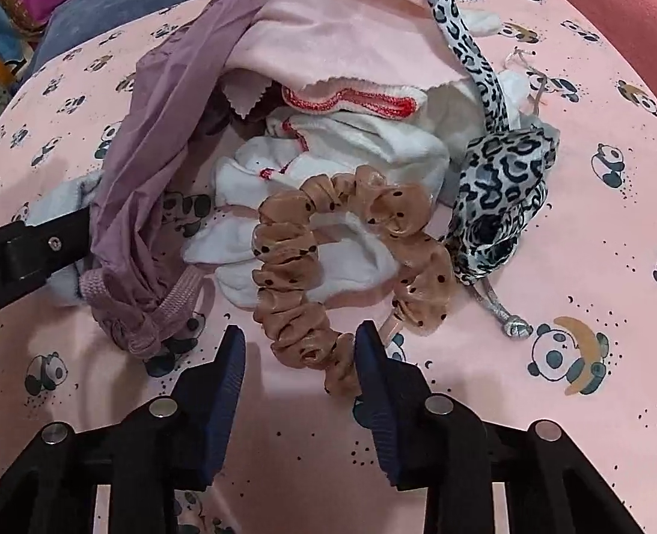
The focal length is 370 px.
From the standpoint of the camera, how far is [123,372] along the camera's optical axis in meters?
0.14

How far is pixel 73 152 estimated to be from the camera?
0.21m

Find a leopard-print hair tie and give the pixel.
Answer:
(498, 198)

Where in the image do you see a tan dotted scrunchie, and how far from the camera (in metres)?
[329,264], 0.129 metres

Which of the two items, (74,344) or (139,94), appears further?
(139,94)

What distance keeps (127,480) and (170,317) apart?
0.07 m

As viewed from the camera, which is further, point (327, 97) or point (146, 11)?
point (146, 11)

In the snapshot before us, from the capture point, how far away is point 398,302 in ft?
0.42

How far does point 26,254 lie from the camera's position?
0.295 ft

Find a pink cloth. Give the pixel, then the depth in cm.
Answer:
[335,30], 11.6 cm

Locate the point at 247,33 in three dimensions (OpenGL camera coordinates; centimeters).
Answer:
(-3.0, 9.0, -12.1)

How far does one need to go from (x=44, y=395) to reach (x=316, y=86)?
184 millimetres

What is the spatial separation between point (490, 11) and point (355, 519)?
0.33 metres

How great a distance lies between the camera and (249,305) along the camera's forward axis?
0.462 feet

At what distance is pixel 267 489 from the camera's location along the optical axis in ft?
0.36

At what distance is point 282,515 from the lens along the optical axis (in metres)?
0.10

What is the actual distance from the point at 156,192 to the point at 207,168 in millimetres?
60

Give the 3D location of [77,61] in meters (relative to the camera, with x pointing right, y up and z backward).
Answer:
(-0.285, 0.234, -0.306)

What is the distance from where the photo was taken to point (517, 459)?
68 millimetres

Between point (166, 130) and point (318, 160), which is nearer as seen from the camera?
point (166, 130)
